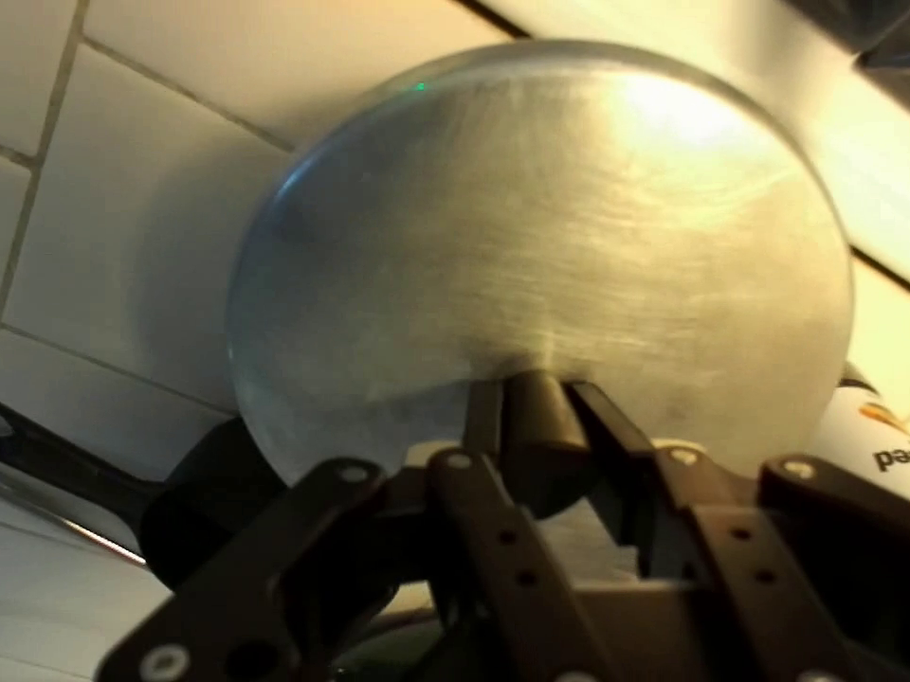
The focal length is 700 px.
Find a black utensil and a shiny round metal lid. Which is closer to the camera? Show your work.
Black utensil: at (187, 512), depth ≈ 23.6 cm
Shiny round metal lid: at (557, 214), depth ≈ 14.4 cm
Depths: 14.4 < 23.6
Answer: shiny round metal lid
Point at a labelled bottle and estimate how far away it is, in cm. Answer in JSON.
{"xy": [865, 443], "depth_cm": 22.7}
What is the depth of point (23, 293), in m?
0.243
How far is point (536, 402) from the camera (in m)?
0.151
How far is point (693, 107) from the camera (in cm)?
13.3
